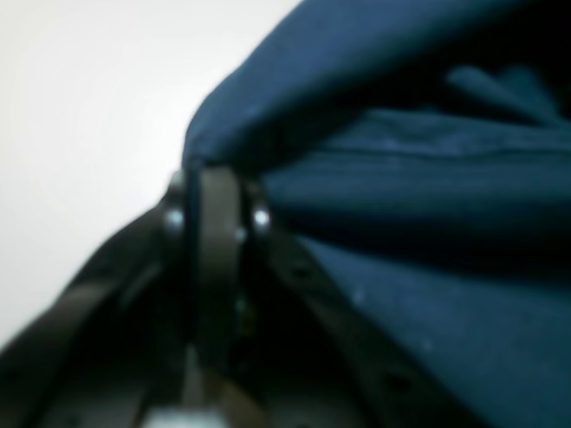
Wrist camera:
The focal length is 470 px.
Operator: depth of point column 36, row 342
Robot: 60 mm, roughly.
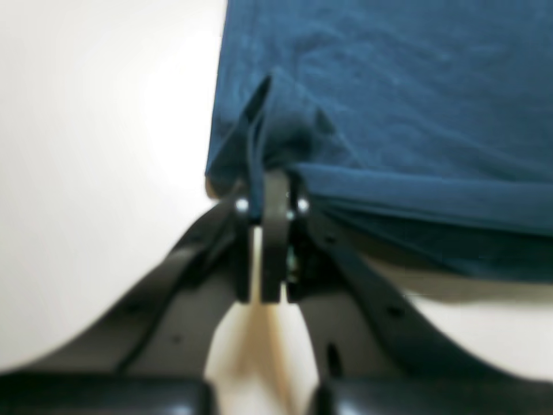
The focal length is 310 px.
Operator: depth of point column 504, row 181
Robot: 183 mm, roughly.
